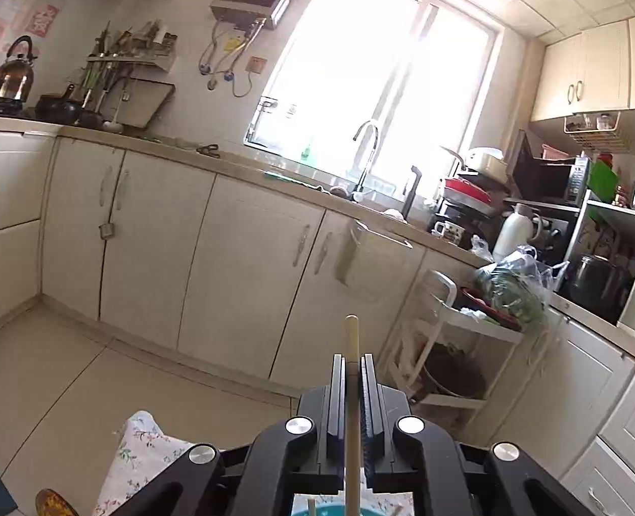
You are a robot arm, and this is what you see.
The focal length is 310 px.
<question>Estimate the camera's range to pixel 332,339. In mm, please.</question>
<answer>1053 mm</answer>
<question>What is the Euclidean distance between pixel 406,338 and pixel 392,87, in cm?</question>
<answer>128.3 cm</answer>
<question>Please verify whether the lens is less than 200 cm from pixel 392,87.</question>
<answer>yep</answer>
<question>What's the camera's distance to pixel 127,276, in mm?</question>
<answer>968 mm</answer>
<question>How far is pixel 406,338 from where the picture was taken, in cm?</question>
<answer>101.0 cm</answer>
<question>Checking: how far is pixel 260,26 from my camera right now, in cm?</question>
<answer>118.0 cm</answer>
